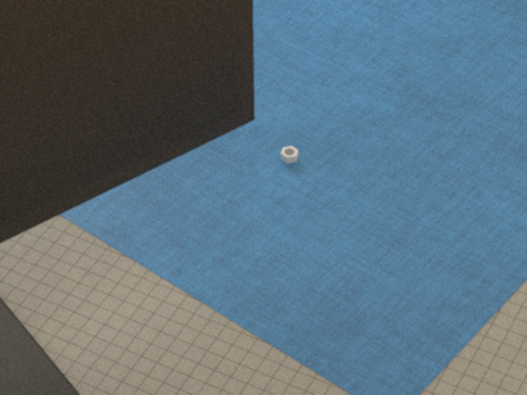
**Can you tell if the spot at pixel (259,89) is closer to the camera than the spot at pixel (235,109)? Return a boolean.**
False

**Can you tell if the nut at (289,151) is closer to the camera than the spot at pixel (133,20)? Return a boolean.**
False

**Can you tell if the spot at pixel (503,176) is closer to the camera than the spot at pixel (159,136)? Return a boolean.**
False

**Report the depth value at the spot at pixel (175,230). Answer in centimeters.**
88.4cm.

